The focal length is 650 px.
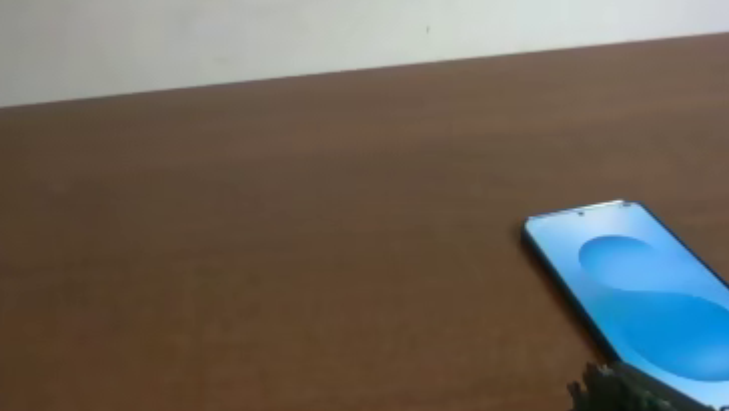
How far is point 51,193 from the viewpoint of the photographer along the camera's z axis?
0.464m

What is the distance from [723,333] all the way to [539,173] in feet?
0.540

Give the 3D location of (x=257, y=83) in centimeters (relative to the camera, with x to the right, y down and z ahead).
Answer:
(-10.3, -11.7, 60.7)

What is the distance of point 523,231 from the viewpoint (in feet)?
1.304

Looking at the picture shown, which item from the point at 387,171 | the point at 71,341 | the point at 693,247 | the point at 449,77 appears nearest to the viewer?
the point at 71,341

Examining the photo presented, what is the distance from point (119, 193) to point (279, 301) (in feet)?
0.574

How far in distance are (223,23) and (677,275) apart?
1.382 feet

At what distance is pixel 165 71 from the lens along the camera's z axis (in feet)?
1.969

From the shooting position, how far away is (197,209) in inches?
17.24

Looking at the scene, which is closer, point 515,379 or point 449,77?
point 515,379

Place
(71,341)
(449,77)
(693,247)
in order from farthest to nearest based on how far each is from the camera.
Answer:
(449,77) → (693,247) → (71,341)

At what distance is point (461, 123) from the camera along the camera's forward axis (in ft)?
1.711

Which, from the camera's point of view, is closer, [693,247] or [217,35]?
[693,247]

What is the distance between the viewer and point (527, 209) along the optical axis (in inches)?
16.64

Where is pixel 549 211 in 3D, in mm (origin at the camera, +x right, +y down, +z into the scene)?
(113, 3, 419)

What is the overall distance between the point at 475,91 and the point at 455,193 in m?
0.160

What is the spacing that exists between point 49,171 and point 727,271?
1.519ft

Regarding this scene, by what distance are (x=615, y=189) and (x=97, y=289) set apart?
33.1 cm

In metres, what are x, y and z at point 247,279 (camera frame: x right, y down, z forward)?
(-0.069, 0.043, 0.377)

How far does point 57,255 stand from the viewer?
0.401m

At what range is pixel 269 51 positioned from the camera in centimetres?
60.3

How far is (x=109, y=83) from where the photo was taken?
60.0 centimetres

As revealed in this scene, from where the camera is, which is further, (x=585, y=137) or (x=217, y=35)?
(x=217, y=35)
